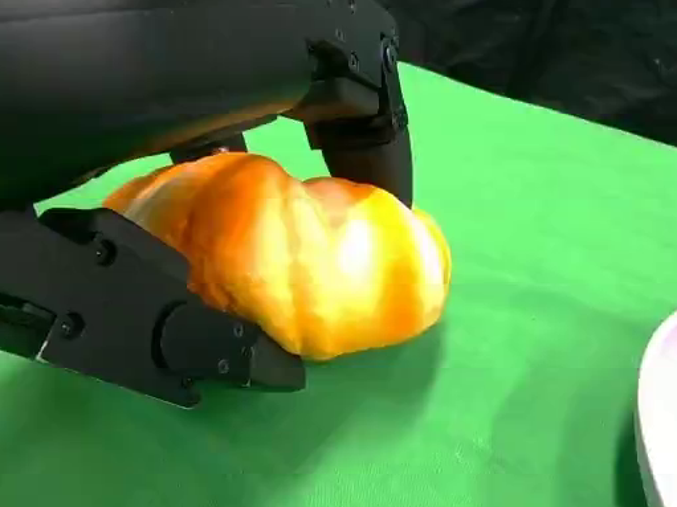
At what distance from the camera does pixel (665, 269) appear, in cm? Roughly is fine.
24

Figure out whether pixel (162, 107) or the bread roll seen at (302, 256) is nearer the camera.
pixel (162, 107)

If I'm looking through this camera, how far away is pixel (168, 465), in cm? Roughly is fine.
13

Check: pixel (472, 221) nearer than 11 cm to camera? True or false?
false

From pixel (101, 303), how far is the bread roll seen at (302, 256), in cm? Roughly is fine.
5

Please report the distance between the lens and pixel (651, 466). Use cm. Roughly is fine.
12

